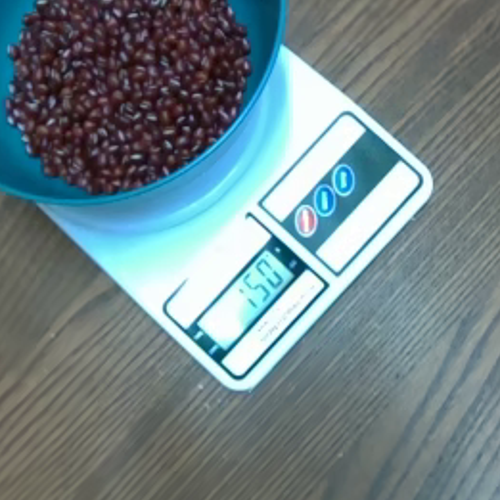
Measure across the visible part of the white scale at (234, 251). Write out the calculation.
Physical span ≈ 15.2 cm
Edges: (139, 306), (342, 93)
Span in pixels = √((342 − 139)² + (306 − 93)²) = 294 px
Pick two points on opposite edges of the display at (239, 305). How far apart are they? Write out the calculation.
Physical span ≈ 5.2 cm
Edges: (211, 336), (281, 262)
Span in pixels = √((281 − 211)² + (336 − 262)²) = 102 px
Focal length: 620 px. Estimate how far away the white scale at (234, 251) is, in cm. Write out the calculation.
Depth = focal length × physical span ÷ span in pixels = 620 × 15.2 ÷ 294 = 32.1 cm
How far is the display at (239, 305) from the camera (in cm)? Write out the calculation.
Depth = focal length × physical span ÷ span in pixels = 620 × 5.2 ÷ 102 = 31.6 cm
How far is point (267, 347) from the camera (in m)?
0.318
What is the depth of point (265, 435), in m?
0.325
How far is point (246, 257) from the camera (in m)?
0.321
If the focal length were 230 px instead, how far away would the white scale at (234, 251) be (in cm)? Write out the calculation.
Depth = focal length × physical span ÷ span in pixels = 230 × 15.2 ÷ 294 = 11.9 cm
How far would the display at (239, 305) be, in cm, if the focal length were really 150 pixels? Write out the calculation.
Depth = focal length × physical span ÷ span in pixels = 150 × 5.2 ÷ 102 = 7.6 cm
